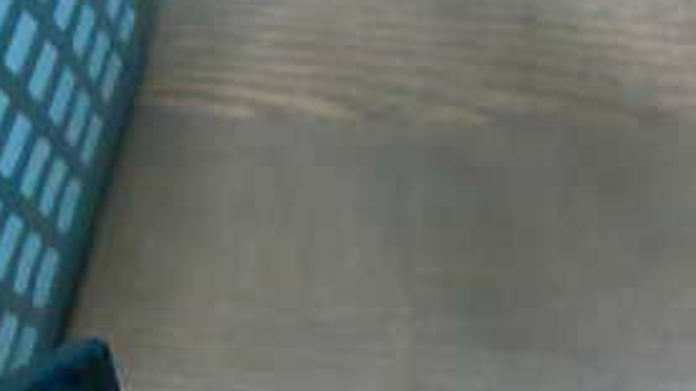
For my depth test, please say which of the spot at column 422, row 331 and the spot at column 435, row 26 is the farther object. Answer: the spot at column 435, row 26
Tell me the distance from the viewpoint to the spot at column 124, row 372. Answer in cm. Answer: 45.1 cm
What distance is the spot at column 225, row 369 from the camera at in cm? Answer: 44.3 cm
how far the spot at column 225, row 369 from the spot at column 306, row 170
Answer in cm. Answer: 11.2 cm
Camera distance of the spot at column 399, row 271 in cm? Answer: 44.6 cm
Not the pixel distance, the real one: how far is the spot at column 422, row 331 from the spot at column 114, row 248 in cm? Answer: 17.3 cm
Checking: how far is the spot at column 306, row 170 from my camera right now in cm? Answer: 47.6 cm
